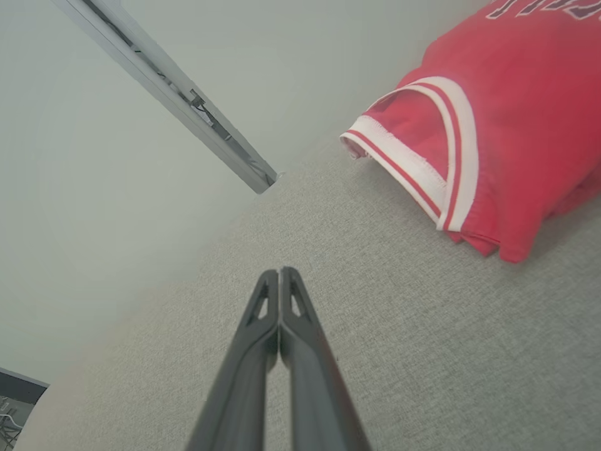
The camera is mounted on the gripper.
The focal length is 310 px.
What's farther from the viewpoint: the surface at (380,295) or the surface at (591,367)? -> the surface at (380,295)
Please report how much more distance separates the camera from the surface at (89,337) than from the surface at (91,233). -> 14.3 cm
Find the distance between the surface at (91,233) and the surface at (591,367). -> 86.4 cm
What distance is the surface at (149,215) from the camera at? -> 72.6 cm
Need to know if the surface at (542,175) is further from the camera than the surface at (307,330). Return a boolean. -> true
